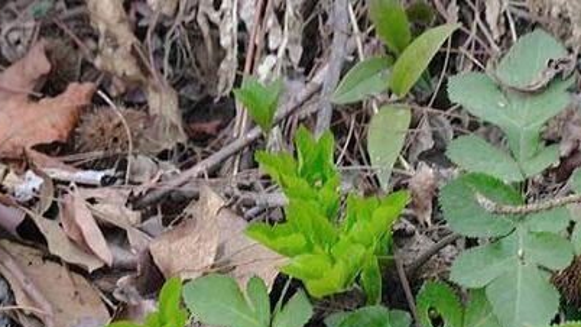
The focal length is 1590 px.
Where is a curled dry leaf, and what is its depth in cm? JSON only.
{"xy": [23, 112], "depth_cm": 130.7}
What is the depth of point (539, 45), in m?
1.057
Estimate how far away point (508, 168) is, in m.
1.039
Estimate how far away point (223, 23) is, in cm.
126.9
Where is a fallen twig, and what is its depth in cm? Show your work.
Location: (223, 152)
Endpoints: (136, 207), (320, 87)
Size in the image = sqrt((320 - 136)^2 + (207 - 87)^2) = 220 px
Physical size ≈ 16.9 cm
Distance from the camera = focal length * physical size / size in the image = 1590 * 16.9 / 220 = 122.1 cm
